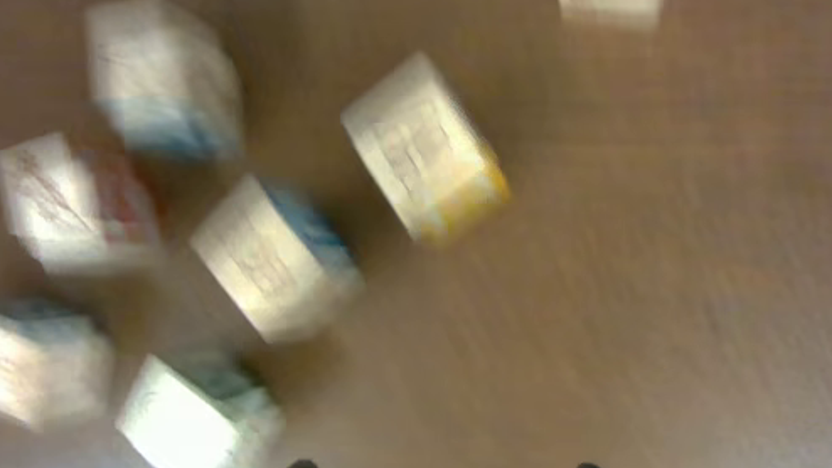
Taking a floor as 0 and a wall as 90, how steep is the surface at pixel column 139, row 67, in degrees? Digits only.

1

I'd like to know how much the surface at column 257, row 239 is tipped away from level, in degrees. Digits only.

2

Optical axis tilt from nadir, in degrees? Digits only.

18

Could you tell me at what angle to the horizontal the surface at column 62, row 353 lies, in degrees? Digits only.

89

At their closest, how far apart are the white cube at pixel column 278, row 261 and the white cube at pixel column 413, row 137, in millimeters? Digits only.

24

